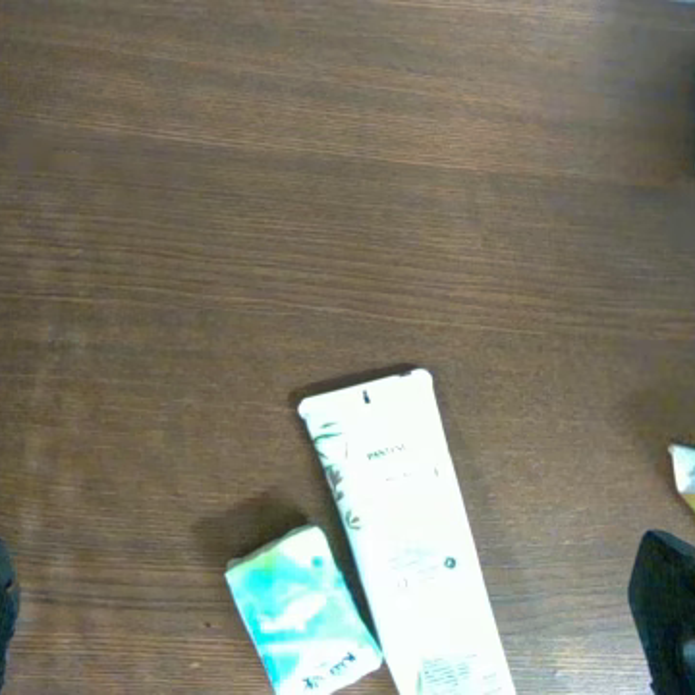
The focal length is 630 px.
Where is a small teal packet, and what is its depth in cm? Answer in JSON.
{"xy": [311, 636], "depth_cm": 30.3}
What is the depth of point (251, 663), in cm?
32.3
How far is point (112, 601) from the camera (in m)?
0.323
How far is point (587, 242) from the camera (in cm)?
39.8
